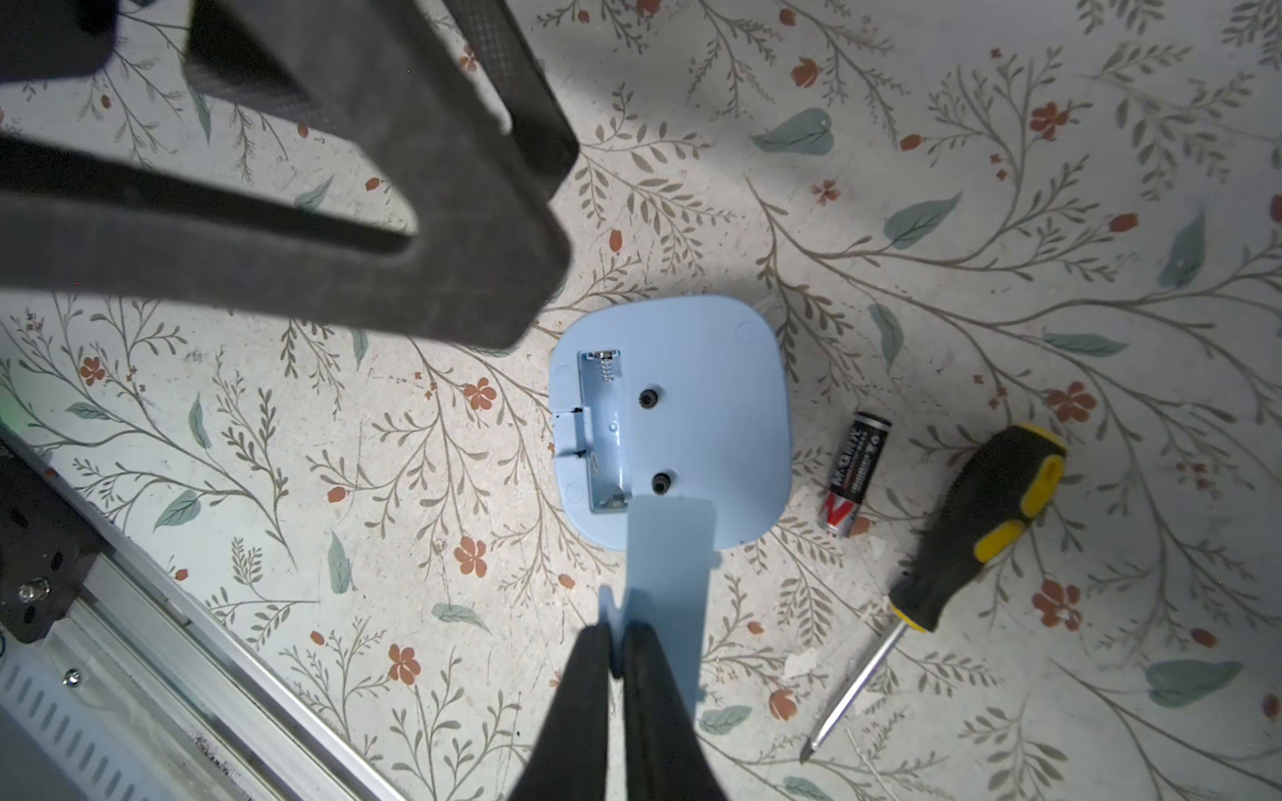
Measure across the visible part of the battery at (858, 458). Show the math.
Actual span ≈ 4.7 cm
Endpoints: (831, 532), (875, 415)
Apparent span = √((875 − 831)² + (532 − 415)²) = 125 px
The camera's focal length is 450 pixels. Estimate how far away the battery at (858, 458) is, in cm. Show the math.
Depth = focal length × actual span / apparent span = 450 × 4.7 / 125 = 16.9 cm
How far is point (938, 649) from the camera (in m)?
0.187
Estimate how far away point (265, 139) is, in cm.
23.5
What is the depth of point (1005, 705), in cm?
18.3
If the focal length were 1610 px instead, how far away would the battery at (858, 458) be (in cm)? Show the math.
Depth = focal length × actual span / apparent span = 1610 × 4.7 / 125 = 60.5 cm
